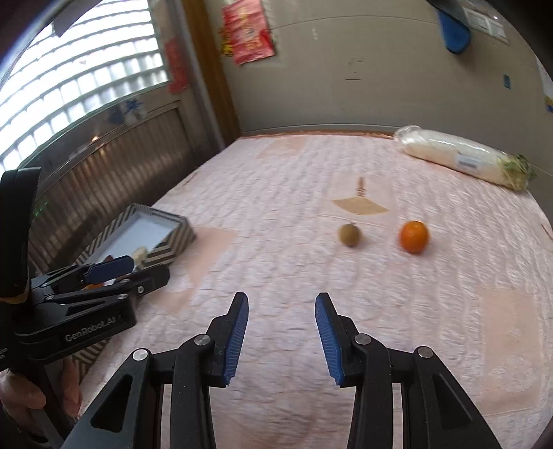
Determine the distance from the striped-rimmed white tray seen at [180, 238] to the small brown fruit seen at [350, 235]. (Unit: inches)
8.3 in
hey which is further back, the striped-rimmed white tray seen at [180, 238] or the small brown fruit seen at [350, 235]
the striped-rimmed white tray
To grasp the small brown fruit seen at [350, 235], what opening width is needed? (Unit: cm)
2.4 cm
